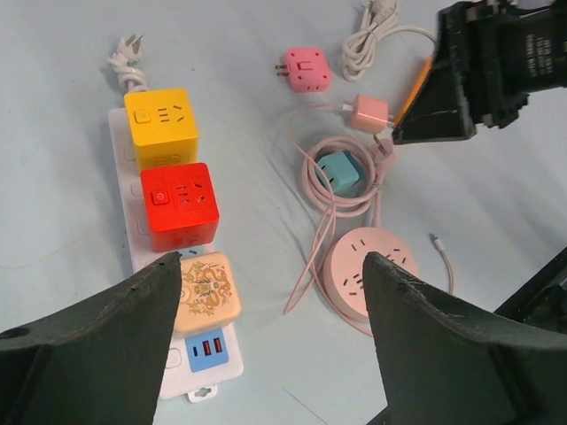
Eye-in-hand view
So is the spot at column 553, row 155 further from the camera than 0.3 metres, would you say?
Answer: yes
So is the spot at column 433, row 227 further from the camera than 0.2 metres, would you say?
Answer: yes
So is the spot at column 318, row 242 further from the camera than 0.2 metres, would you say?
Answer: yes
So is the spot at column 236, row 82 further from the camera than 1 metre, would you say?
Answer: no
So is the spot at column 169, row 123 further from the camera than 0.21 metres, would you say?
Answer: yes
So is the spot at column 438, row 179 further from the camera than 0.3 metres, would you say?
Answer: yes
